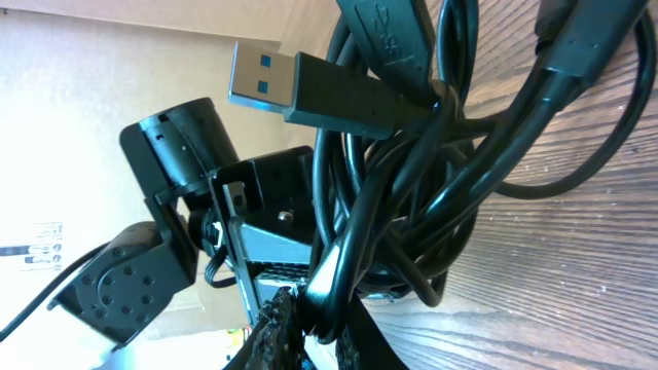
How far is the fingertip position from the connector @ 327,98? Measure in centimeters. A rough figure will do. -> 6
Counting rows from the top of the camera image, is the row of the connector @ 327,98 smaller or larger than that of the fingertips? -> smaller
